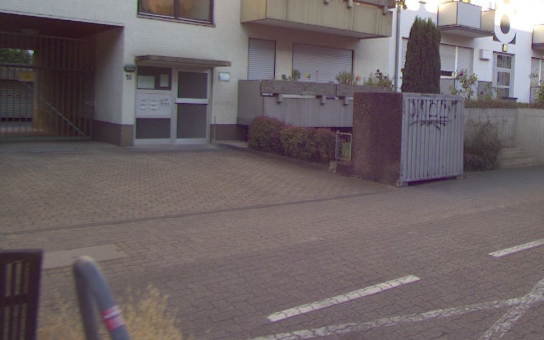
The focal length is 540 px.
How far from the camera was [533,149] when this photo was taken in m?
11.1

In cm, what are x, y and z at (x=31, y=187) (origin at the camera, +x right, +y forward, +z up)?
(-334, 846, -21)

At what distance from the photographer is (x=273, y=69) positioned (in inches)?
629

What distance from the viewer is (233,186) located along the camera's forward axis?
8.74m

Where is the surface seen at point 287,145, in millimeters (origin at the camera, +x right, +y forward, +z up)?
(347, 12039, 508)

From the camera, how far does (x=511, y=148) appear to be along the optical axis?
35.0 ft

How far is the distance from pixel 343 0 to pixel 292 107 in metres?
3.44

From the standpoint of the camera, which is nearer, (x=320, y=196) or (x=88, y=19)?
(x=320, y=196)

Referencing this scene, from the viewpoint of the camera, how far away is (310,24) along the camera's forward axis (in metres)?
15.6

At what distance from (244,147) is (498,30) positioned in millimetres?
13677

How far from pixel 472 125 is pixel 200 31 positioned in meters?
7.90

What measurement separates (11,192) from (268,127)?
5813mm

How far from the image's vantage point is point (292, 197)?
26.2 feet

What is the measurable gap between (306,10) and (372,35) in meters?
3.42

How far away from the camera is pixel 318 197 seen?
26.2 feet

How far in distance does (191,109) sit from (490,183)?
27.4 feet

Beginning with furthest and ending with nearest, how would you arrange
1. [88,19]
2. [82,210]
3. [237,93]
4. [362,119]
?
[237,93]
[88,19]
[362,119]
[82,210]

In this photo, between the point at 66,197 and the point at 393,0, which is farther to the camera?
the point at 393,0

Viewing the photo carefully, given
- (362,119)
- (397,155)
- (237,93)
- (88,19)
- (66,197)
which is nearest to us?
(66,197)

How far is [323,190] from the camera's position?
8540 millimetres

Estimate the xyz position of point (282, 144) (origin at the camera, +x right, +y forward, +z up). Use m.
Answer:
(0.25, 12.34, 0.56)

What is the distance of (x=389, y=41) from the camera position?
18234 millimetres

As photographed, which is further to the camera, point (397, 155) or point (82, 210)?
point (397, 155)
